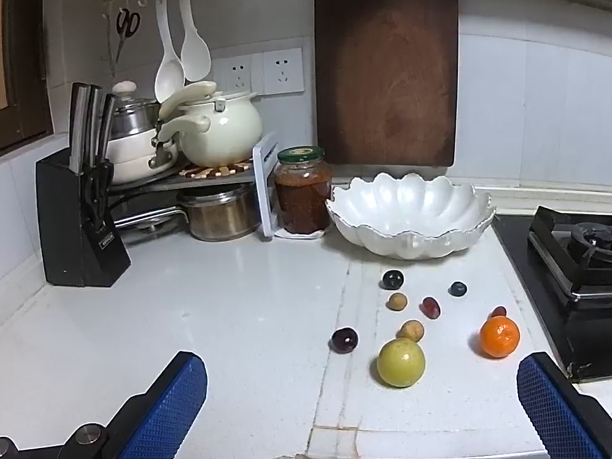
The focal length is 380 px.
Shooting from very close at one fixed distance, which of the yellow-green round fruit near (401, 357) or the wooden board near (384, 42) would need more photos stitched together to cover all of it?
The wooden board.
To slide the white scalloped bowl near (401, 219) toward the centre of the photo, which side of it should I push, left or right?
Right.
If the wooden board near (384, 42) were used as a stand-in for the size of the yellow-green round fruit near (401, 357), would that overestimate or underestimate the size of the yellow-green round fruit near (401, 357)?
Overestimate.
